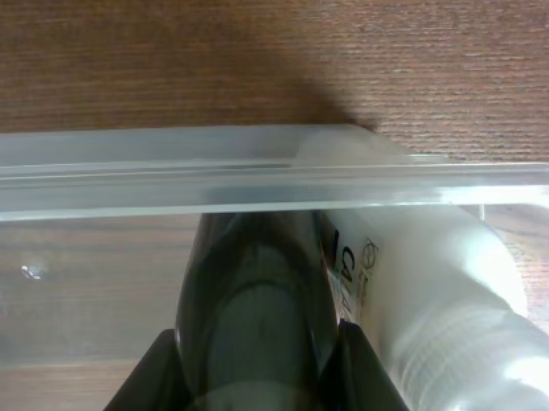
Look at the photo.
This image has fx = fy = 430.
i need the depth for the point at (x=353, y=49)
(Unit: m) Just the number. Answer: 0.165
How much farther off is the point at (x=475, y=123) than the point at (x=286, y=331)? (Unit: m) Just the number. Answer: 0.107
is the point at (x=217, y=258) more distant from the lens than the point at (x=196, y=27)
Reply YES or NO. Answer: NO
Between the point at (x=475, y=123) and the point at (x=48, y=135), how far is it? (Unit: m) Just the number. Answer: 0.172
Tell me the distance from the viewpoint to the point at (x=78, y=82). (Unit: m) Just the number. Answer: 0.155
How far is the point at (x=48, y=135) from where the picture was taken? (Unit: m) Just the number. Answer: 0.159
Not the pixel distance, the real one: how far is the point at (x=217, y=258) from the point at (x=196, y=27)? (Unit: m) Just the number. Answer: 0.103
